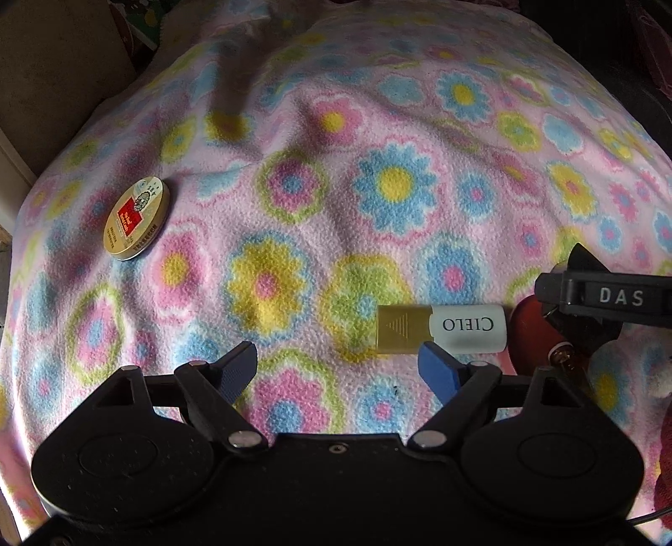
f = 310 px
From the look of it, the point at (227, 224) is 0.201 meters from the camera.
Of the point at (534, 76) and the point at (161, 248), the lower depth value goes to the point at (161, 248).
Looking through the camera, the point at (440, 368) is about 0.113 meters away.
